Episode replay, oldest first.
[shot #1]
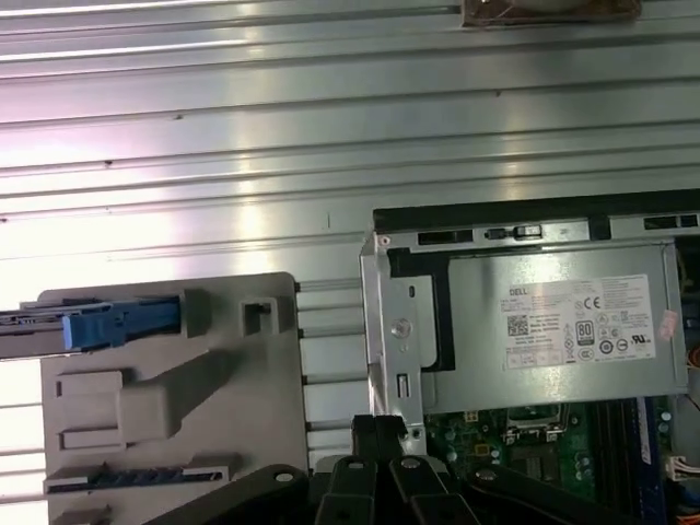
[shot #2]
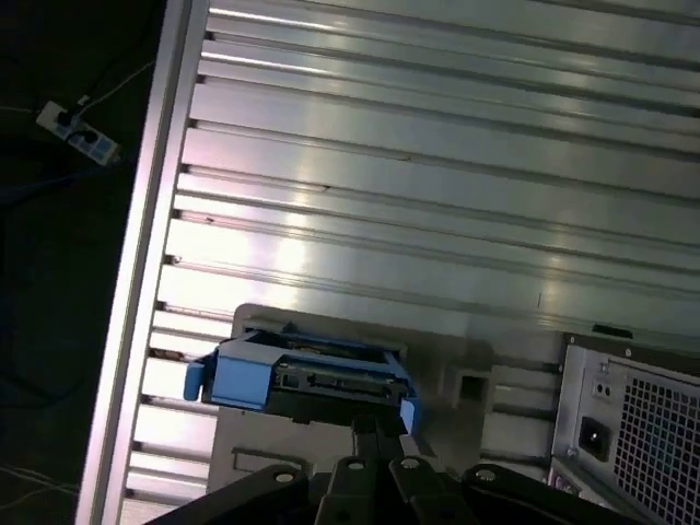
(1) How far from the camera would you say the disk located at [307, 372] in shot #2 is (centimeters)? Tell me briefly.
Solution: Maybe 21.3 centimeters.
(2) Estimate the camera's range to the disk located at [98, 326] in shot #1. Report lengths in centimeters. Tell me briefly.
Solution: Looks like 22.2 centimeters.
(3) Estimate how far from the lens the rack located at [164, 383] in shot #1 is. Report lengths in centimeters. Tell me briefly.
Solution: Roughly 23.1 centimeters from the viewpoint.
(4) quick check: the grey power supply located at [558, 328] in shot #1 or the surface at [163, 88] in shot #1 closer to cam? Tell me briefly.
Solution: The closer one is the grey power supply located at [558, 328] in shot #1.
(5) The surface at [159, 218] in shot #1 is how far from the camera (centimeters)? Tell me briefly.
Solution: 37.7 centimeters or so.
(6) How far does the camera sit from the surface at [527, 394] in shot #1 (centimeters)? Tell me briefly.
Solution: It's 21.6 centimeters away.
